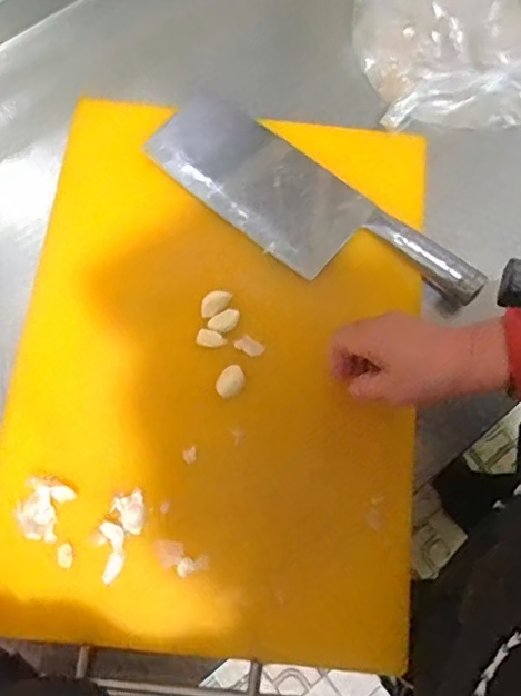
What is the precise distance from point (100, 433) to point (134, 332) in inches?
3.41

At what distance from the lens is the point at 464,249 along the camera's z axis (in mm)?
571

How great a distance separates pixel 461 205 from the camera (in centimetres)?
57.0

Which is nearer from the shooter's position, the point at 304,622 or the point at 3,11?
the point at 304,622

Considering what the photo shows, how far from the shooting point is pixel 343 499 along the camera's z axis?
50.6 cm

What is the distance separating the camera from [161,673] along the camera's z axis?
1.591 ft

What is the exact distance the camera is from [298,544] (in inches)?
19.82

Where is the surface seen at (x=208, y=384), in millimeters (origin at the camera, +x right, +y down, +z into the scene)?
(-43, 30, 526)

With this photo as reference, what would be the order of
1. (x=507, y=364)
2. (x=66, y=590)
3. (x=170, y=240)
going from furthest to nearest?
1. (x=170, y=240)
2. (x=66, y=590)
3. (x=507, y=364)

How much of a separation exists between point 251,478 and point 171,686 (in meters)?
0.158

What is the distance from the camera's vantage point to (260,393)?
0.525m

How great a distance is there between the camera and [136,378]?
52.6cm

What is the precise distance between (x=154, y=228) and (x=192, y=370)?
0.440ft

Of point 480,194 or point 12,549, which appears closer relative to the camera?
point 12,549

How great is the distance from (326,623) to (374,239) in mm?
315

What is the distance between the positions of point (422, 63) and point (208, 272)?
0.950ft

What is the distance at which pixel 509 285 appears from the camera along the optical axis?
1.425ft

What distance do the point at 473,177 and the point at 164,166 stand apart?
28.9 centimetres

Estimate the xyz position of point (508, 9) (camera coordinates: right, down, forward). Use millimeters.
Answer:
(243, -332, 583)

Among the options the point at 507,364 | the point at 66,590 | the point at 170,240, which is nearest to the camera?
the point at 507,364

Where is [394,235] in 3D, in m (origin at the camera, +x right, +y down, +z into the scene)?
(0.120, -0.100, 0.545)

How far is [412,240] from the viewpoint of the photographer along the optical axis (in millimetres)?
541

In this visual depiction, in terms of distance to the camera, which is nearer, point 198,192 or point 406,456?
point 406,456
